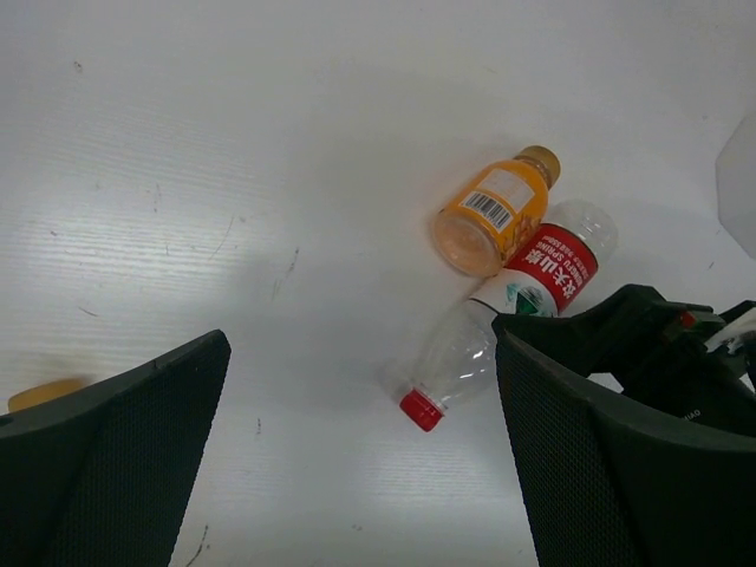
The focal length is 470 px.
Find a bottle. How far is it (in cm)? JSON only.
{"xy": [491, 217], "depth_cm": 32.7}
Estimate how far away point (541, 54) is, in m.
0.416
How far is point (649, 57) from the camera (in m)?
0.450
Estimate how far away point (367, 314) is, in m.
0.376
